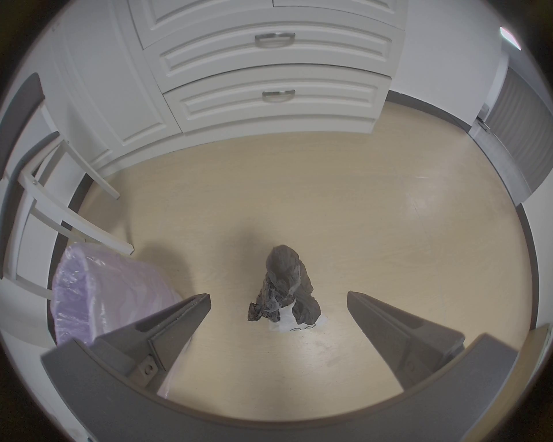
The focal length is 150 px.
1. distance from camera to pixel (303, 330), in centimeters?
approx. 26.0 cm
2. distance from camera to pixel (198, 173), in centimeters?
approx. 48.9 cm
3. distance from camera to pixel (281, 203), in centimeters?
approx. 40.1 cm
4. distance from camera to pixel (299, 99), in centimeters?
approx. 42.5 cm
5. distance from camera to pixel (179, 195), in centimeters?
approx. 44.9 cm
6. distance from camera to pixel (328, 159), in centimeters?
approx. 46.9 cm
